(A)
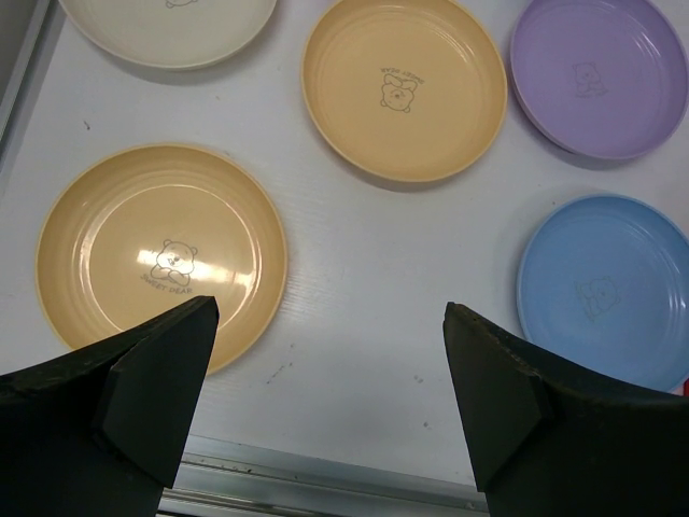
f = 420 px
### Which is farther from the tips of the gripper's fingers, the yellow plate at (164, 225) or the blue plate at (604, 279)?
The blue plate.

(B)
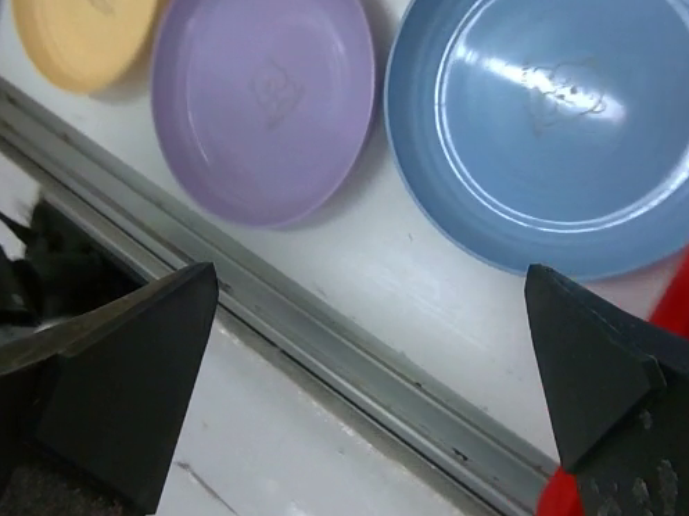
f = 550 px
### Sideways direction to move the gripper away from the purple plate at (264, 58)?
Right.

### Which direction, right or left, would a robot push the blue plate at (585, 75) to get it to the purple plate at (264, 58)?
Left.

